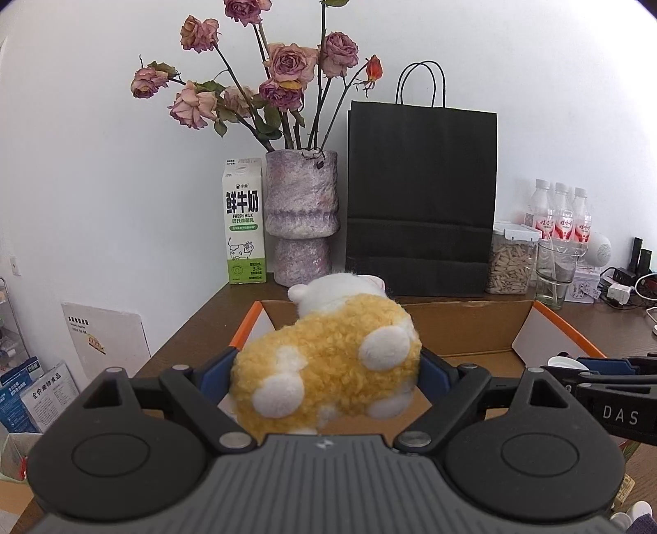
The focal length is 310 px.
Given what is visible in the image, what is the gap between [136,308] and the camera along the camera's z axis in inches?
29.67

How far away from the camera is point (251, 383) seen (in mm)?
113

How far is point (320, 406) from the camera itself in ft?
0.384

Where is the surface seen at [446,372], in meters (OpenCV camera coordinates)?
(0.047, 0.038, 0.109)

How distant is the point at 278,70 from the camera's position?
0.345 meters

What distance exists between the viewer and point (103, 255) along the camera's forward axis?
28.07 inches

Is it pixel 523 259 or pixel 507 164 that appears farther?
pixel 507 164

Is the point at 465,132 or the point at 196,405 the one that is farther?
the point at 465,132

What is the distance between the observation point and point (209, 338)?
0.383 meters

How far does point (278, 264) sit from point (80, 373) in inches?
42.25

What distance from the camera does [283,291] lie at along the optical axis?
1.790 feet

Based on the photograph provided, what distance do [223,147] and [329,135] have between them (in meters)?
0.228

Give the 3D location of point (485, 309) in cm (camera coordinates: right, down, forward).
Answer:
(18.2, 4.0, 31.8)

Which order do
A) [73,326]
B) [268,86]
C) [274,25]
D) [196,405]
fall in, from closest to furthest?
1. [196,405]
2. [268,86]
3. [274,25]
4. [73,326]

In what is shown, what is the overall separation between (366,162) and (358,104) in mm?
103

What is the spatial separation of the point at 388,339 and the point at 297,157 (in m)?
0.410

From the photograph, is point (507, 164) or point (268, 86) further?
point (507, 164)

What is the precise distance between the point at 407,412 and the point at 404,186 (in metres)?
0.356

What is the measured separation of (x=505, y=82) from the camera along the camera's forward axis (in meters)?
0.474

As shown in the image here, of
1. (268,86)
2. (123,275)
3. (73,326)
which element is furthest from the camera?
(73,326)

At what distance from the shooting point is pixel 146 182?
0.632 metres

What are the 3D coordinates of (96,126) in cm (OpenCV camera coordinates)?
(-62.9, -40.5, 59.1)

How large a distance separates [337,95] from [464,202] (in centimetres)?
31.2
